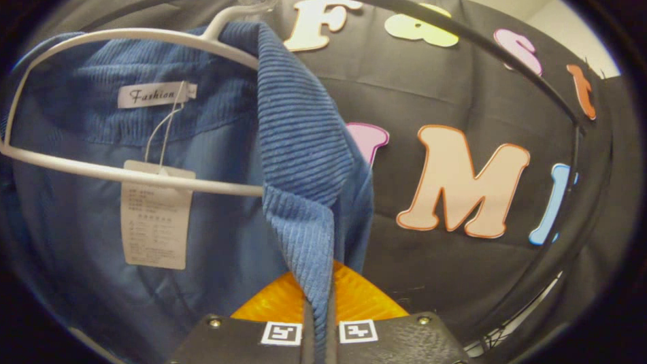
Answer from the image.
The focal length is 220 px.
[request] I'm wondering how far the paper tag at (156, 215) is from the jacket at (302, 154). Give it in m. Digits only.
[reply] 0.101
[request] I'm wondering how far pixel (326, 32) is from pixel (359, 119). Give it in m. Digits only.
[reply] 0.383
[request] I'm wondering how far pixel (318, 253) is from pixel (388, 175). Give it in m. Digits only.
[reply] 0.471
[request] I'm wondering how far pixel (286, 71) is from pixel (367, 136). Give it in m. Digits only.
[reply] 0.465
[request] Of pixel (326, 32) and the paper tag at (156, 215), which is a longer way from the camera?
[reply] pixel (326, 32)
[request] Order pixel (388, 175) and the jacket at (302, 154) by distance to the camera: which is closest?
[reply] jacket at (302, 154)
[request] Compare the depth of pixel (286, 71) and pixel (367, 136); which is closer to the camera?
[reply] pixel (286, 71)
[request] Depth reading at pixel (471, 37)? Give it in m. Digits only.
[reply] 0.417
